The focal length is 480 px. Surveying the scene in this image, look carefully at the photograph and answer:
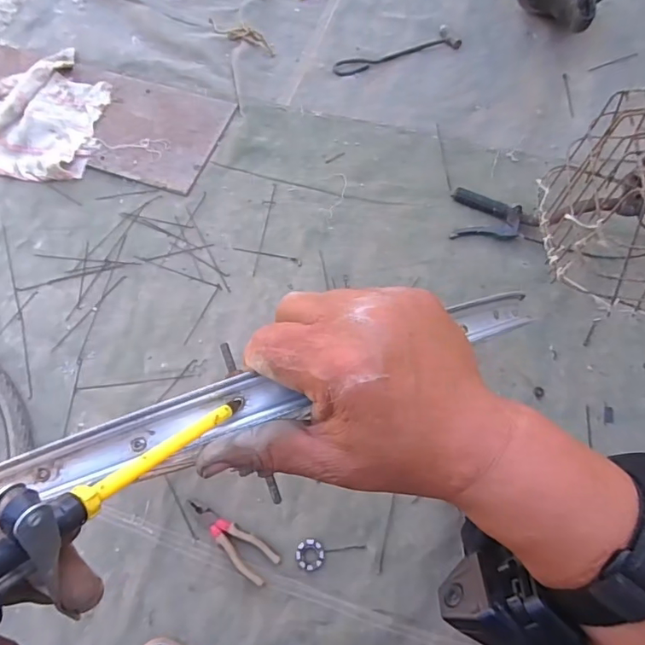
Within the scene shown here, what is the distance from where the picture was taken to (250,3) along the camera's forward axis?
1179mm

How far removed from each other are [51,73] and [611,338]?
4.189 feet

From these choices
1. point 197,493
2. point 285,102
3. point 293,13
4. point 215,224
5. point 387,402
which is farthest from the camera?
point 293,13

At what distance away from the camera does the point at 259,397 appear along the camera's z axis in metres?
0.236

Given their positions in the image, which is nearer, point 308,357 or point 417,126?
point 308,357

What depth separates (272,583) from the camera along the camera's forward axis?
2.300 feet

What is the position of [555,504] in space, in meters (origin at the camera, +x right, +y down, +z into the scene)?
(0.099, 0.077, 0.203)

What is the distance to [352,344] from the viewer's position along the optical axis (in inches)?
7.77

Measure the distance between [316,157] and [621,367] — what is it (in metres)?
0.702

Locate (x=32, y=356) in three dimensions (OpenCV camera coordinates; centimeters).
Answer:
(-52.9, 6.2, 87.2)

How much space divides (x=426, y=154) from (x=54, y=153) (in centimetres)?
77.9

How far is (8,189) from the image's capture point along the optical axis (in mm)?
992

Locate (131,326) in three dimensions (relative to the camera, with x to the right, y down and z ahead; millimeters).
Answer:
(-349, 7, 873)

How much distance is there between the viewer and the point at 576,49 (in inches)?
42.12

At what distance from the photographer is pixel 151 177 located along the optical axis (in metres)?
1.005

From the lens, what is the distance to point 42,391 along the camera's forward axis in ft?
2.740

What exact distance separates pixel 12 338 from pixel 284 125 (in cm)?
68.7

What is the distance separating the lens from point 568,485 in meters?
0.206

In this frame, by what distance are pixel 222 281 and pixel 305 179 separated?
0.278m

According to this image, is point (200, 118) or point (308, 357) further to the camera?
point (200, 118)

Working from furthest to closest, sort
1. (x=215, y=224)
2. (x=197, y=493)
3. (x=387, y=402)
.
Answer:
(x=215, y=224) → (x=197, y=493) → (x=387, y=402)

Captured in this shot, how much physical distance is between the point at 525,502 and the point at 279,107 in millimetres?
1034

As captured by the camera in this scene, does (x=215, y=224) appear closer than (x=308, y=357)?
No
